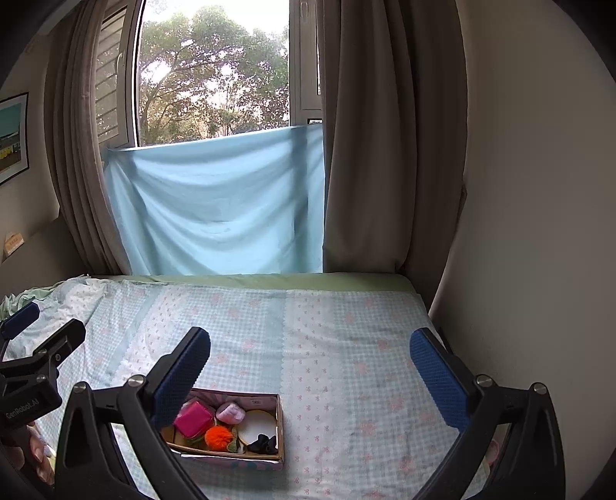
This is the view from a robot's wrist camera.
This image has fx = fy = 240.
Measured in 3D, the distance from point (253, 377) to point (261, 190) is 81.4 cm.
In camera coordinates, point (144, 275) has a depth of 104.1 cm.
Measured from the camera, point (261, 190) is 106.8 cm away.
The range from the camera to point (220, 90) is 83.0 cm.
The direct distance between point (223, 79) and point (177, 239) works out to 89.0 cm.
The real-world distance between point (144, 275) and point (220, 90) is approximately 101.5 cm.
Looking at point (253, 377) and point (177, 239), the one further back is point (177, 239).
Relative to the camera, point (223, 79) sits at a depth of 80.3 cm.
